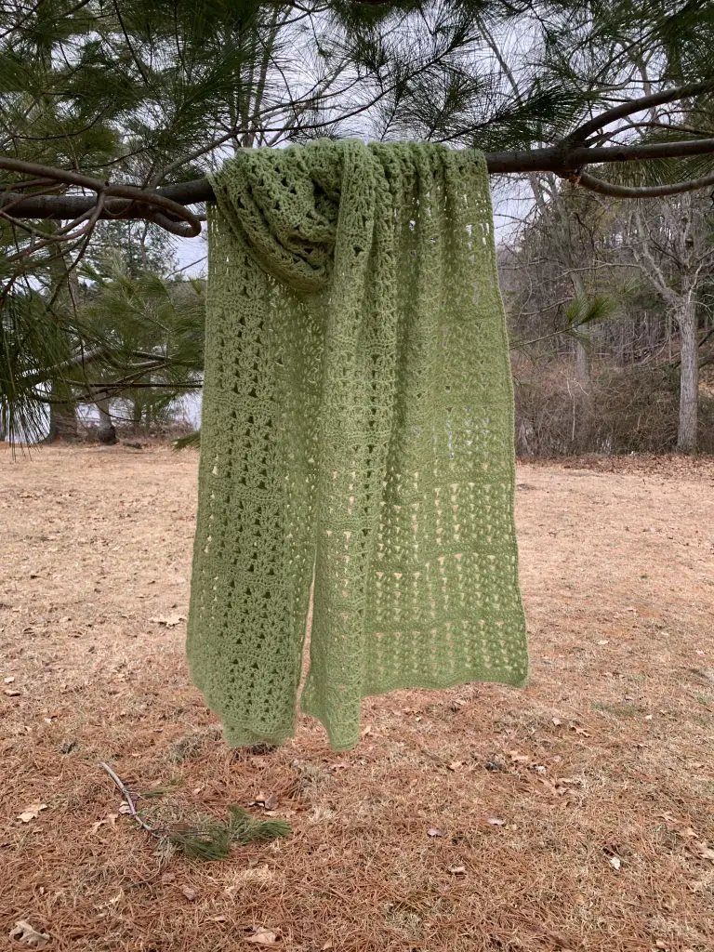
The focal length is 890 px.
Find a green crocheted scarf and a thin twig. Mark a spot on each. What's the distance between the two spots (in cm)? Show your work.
Green crocheted scarf: at (354, 436), depth ≈ 122.5 cm
Thin twig: at (128, 800), depth ≈ 178.2 cm
Gap across the image ≈ 84.3 cm
Depth gap = 178.2 - 122.5 = 55.7 cm
Total distance = sqrt(gap across the image^2 + depth gap^2) = sqrt(84.3^2 + 55.7^2) = 101.0 cm
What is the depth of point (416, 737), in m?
2.036
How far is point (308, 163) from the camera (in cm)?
119.0
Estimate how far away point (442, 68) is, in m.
1.555
